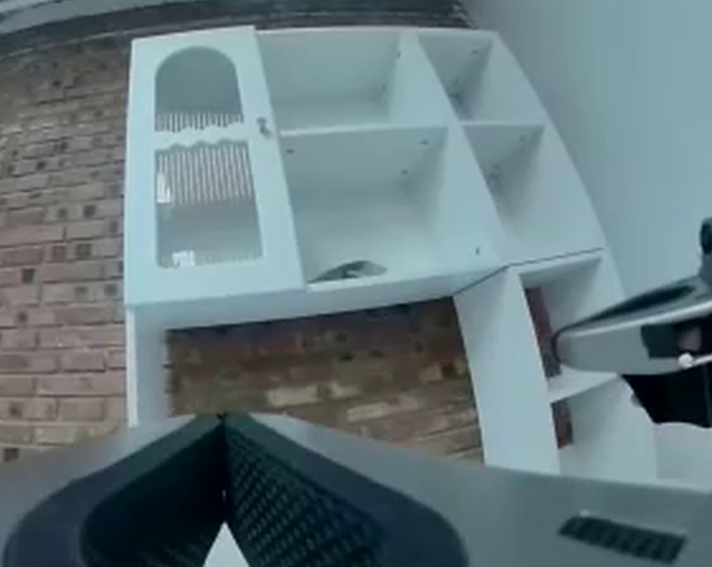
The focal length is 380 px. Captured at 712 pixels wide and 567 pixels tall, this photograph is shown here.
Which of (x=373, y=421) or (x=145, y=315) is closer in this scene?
(x=145, y=315)

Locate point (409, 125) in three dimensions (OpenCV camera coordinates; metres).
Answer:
(0.127, -0.335, 0.810)

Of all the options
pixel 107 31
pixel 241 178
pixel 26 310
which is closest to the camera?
pixel 241 178

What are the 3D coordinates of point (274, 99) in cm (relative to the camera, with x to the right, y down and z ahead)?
(-21.2, -53.4, 101.8)

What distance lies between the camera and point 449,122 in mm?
848

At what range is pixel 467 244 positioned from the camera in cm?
86.6

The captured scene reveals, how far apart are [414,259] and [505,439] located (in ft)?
1.508

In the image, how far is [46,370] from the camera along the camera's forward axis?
0.721 m

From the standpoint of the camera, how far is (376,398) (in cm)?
94.6

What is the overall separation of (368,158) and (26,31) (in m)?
1.469

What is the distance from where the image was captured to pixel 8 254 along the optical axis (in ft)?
2.446

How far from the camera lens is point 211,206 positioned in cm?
63.1

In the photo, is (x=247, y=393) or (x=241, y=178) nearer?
(x=241, y=178)

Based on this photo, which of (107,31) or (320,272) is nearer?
(320,272)

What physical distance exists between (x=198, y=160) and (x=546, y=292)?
3.059 ft

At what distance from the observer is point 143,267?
1.835 ft

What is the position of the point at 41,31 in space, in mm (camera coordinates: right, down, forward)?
(-1159, -1001, 947)

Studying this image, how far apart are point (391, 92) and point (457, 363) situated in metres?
0.758

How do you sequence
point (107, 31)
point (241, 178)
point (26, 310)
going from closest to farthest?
point (241, 178), point (26, 310), point (107, 31)

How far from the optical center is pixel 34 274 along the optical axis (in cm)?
76.0

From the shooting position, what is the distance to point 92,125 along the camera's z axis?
91.0cm

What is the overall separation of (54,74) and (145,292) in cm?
107.2

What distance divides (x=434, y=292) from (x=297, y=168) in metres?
0.417
